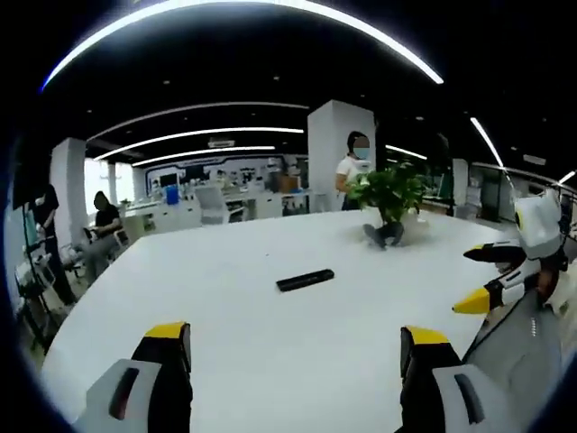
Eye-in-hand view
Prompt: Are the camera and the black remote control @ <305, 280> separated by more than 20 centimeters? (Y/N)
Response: Y

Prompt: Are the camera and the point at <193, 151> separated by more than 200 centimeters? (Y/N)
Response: Y

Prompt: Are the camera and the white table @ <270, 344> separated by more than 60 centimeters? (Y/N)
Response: N

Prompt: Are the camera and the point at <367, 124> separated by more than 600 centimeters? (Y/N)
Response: N

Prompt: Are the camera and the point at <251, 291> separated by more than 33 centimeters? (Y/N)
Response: Y

